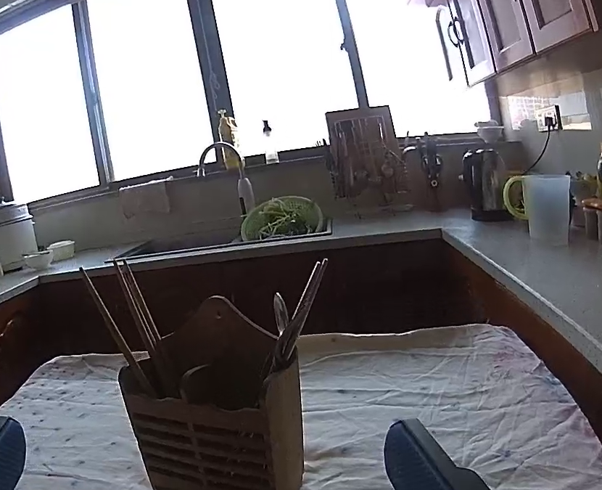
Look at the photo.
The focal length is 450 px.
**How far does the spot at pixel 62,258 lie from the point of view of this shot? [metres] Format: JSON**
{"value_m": 1.75}

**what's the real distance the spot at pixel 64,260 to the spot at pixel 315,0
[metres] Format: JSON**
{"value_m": 1.69}

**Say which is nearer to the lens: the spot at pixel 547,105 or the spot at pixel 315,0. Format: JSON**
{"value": "spot at pixel 547,105"}

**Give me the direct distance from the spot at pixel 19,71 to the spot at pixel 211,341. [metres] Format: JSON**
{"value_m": 2.49}

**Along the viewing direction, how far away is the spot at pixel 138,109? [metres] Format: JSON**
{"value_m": 2.10}

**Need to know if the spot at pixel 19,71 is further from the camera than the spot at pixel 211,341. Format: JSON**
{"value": true}

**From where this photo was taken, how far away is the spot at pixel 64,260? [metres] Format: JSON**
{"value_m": 1.70}

